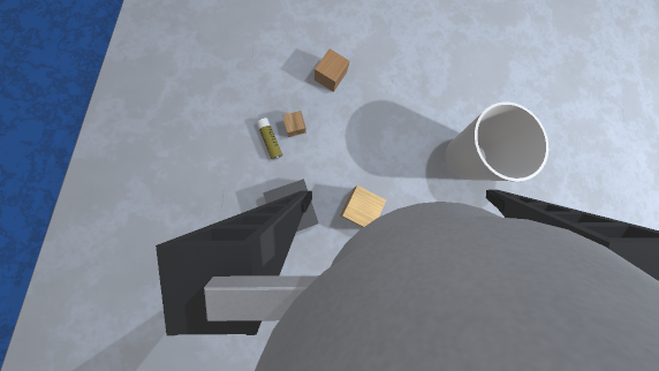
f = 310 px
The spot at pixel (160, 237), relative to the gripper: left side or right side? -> left
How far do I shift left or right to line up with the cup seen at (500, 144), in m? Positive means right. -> +0.154
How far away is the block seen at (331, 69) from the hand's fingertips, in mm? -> 256
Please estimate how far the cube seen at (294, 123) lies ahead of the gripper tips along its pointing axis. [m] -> 0.211
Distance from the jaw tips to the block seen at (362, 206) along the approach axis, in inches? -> 6.8
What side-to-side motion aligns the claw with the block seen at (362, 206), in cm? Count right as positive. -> -2.3
